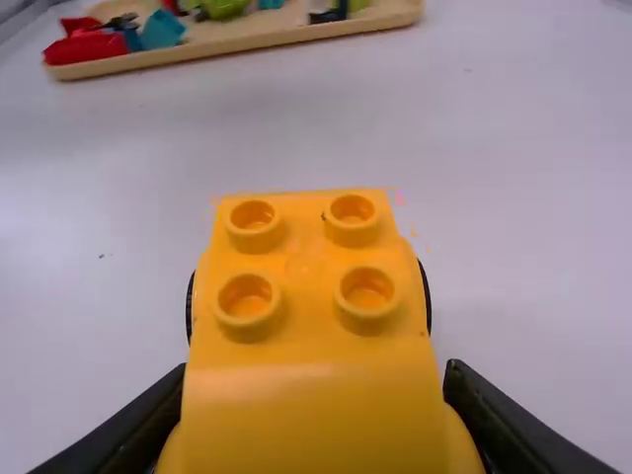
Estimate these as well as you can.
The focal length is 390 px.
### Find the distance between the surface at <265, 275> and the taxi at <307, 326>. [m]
0.011 m

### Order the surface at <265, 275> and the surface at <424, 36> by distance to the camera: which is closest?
The surface at <265, 275>

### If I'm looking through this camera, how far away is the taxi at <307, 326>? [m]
0.060 m

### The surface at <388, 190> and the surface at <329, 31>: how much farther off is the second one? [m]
0.166 m

